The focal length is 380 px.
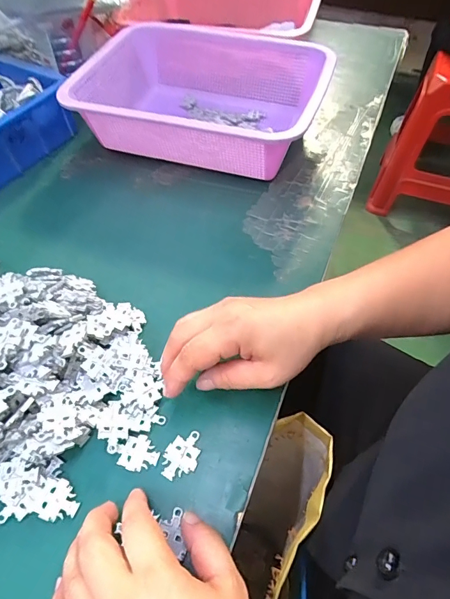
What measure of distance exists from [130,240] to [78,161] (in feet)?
0.546

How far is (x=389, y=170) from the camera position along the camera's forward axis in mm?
1383

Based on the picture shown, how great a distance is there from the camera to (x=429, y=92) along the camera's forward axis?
117.9 cm

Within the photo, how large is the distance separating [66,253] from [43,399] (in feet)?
0.570

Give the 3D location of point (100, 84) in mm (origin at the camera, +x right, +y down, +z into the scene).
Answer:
(-164, -283, 501)

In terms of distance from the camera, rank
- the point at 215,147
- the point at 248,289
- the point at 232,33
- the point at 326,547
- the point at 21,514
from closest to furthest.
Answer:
1. the point at 21,514
2. the point at 326,547
3. the point at 248,289
4. the point at 215,147
5. the point at 232,33

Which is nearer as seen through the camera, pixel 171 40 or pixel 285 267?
pixel 285 267

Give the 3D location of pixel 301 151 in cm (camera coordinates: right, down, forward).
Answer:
(9.9, -19.2, 49.3)

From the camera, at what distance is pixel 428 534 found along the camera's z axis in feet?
0.526

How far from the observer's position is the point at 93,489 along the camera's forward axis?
0.913 feet

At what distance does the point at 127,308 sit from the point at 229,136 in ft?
0.684

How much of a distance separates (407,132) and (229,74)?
0.991 meters

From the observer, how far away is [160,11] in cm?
64.5

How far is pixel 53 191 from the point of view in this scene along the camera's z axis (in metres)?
0.477

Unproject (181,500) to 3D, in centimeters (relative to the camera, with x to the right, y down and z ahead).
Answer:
(-3.1, 14.3, 27.0)

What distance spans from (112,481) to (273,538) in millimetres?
514

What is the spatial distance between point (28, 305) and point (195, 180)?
0.818ft

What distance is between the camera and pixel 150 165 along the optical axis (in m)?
0.493

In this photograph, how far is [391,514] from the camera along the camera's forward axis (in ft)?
0.602

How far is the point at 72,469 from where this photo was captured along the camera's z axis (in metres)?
0.286

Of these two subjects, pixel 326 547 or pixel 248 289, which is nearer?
pixel 326 547

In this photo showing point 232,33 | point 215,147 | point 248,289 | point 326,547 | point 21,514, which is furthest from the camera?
point 232,33

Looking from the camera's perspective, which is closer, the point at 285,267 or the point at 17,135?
the point at 285,267
